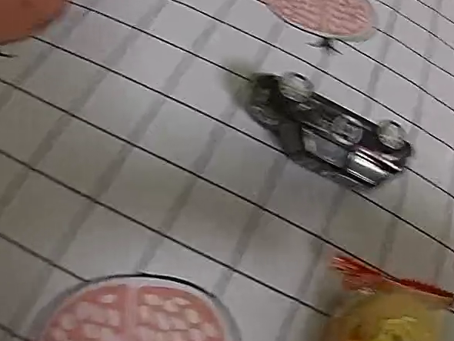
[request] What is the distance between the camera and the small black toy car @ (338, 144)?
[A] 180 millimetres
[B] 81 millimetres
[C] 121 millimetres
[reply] [A] 180 millimetres
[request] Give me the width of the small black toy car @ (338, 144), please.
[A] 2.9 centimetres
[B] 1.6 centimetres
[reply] [A] 2.9 centimetres
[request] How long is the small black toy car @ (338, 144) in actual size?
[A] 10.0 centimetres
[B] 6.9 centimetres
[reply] [B] 6.9 centimetres
